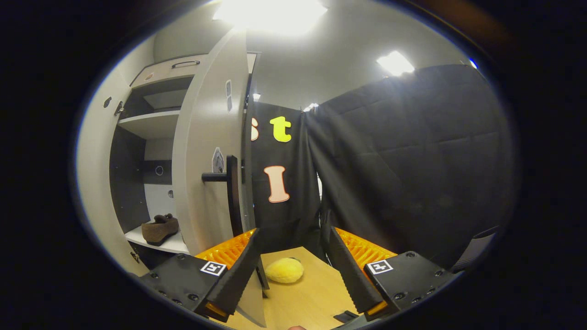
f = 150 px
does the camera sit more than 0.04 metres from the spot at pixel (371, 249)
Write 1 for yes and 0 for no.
1
